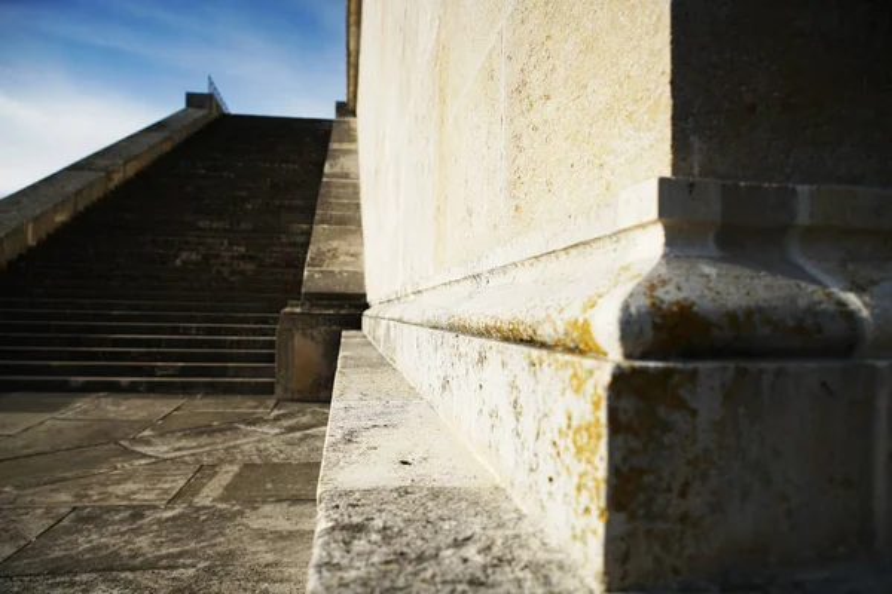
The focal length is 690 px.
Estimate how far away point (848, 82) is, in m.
2.120
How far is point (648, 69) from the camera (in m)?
2.129
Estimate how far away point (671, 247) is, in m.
2.054
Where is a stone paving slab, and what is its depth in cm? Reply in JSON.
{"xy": [115, 487], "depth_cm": 403.8}
